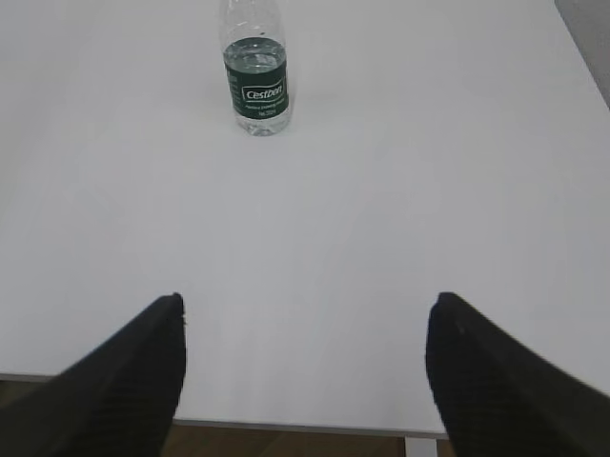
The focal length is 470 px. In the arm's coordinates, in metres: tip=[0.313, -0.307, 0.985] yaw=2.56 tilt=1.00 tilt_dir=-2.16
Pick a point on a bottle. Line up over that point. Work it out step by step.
Bottle: at (253, 43)
Where the gripper would land: (295, 437)
Gap right in the image ≈ -0.034 m
Gap up in the image ≈ 0.298 m
Image right, in the arm's axes = (cos(yaw), sin(yaw)) = (cos(2.56), sin(2.56)) = (-0.836, 0.549)
Image up, in the arm's axes = (-sin(yaw), cos(yaw)) = (-0.549, -0.836)
Move = gap right × image right + gap up × image up = -0.034 × (-0.836, 0.549) + 0.298 × (-0.549, -0.836) = (-0.135, -0.268) m
New position = tip + move = (0.313, -0.307) + (-0.135, -0.268) = (0.178, -0.575) m
Distance to move = √((-0.135)² + (-0.268)²) = 0.300 m
Lined up before moving (within 0.02 m)? 0.300 ≥ 0.02, so no
